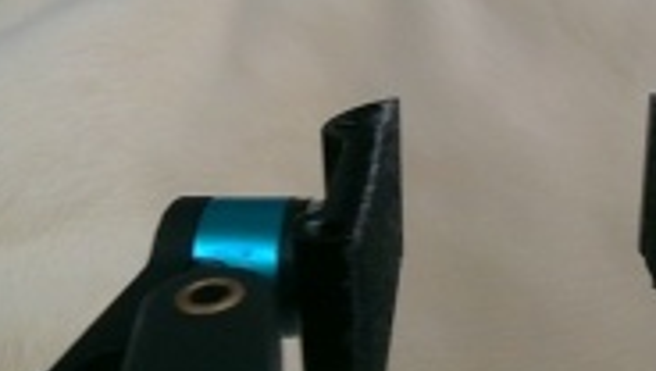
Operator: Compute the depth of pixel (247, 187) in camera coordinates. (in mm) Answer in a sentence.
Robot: Relative to the camera, pixel (247, 187) sits at a depth of 311 mm.
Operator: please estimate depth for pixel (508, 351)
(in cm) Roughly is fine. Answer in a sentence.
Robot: Looking through the camera, pixel (508, 351) is about 25 cm away.
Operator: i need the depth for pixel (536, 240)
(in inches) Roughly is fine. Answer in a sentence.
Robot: Pixel (536, 240) has a depth from the camera of 11 in.
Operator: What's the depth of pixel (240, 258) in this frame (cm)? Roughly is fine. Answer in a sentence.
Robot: Along the camera's viewing axis, pixel (240, 258) is 8 cm out.
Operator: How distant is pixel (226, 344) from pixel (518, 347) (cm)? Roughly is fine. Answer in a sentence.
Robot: The vector from pixel (518, 347) to pixel (226, 344) has a length of 21 cm.
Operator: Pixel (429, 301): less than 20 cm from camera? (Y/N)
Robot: N
